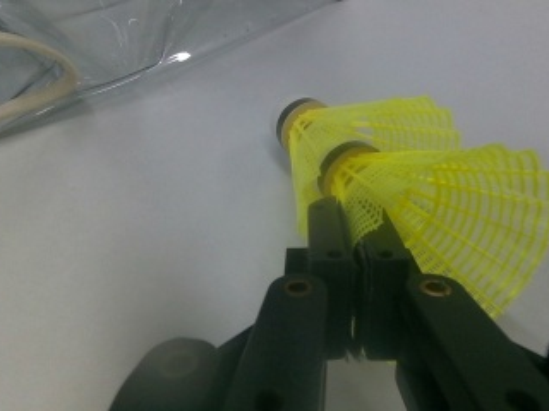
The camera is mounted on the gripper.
**How far is the spot at pixel (362, 288) from me, looking through this camera?**
78 millimetres

**what is distance of the spot at pixel (369, 339) to the camera**
78 millimetres

**In this image, is the spot at pixel (40, 115) over 94 millimetres away from the camera?**
yes

**Is the spot at pixel (313, 245) in front of the spot at pixel (105, 386), as seen from the camera?**
yes

**For this image, determine the depth of the spot at pixel (193, 201).**
172 millimetres

**Tell me how far into the scene the spot at pixel (263, 238) sits, measured from the camera.**
154 millimetres

**Distance, the spot at pixel (40, 115) to the spot at pixel (263, 238)?**
158 millimetres

